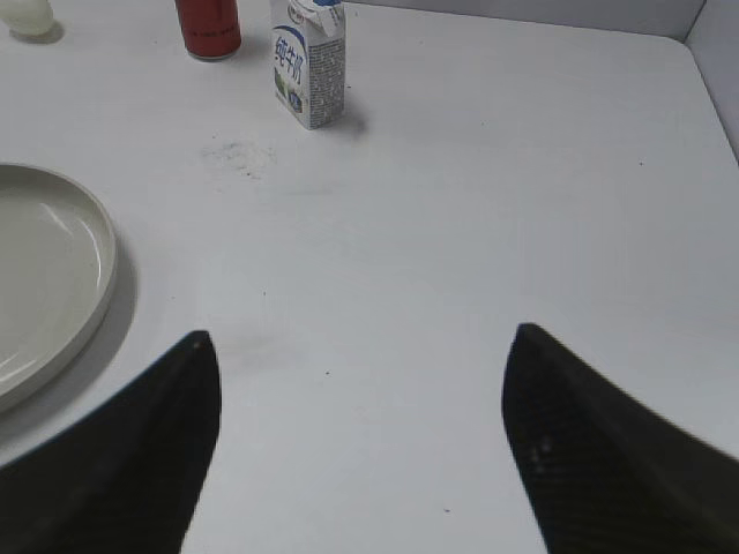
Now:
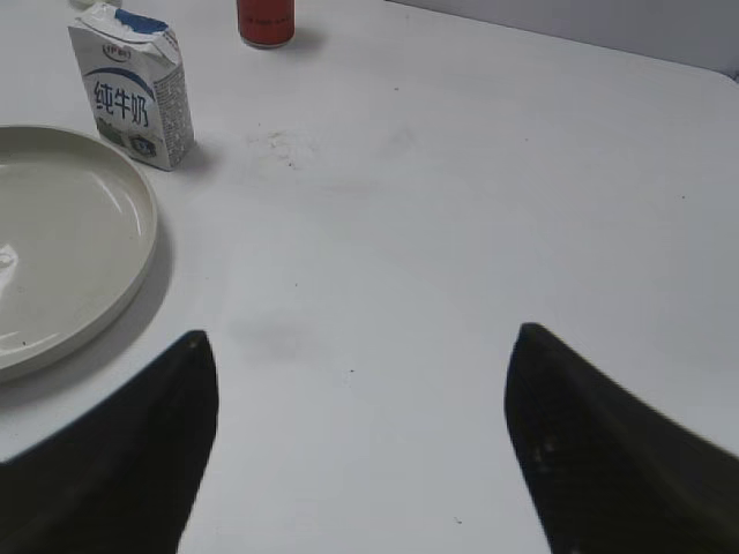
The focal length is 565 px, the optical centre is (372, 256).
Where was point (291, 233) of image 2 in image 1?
[255, 242]
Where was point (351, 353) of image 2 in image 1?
[327, 356]
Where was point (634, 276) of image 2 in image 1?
[601, 248]
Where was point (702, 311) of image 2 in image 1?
[671, 274]
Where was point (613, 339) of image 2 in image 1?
[586, 312]
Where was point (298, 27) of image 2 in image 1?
[245, 35]
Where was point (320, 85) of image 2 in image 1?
[271, 92]
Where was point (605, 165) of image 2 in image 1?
[562, 142]
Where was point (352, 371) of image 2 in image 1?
[330, 374]
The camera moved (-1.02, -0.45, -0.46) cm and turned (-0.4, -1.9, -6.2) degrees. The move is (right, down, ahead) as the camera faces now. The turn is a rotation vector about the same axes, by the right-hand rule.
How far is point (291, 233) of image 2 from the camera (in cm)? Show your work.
Match in image 1: (255, 242)
Lens distortion: small
With the camera's turn undone = (255, 242) rotated by (0.4, 1.9, 6.2) degrees = (277, 227)
Parallax in x = 277 - 291 = -14 px
Pixels from centre = 277 - 372 = -95 px
Depth = (focal length * move right - pixels from centre * move ahead) / parallax = (565 * (-1.02) - (-95) * (-0.46)) / (-14) = (-576.3 - 43.7) / (-14) = -620 / (-14) = 44.3 cm
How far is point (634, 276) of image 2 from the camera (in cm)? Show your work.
Match in image 1: (601, 248)
Lens distortion: small
With the camera's turn undone = (601, 248) rotated by (0.4, 1.9, 6.2) degrees = (623, 270)
Parallax in x = 623 - 634 = -11 px
Pixels from centre = 623 - 372 = 251 px
Depth = (focal length * move right - pixels from centre * move ahead) / parallax = (565 * (-1.02) - 251 * (-0.46)) / (-11) = (-576.3 - (-115.46)) / (-11) = -460.84 / (-11) = 41.9 cm
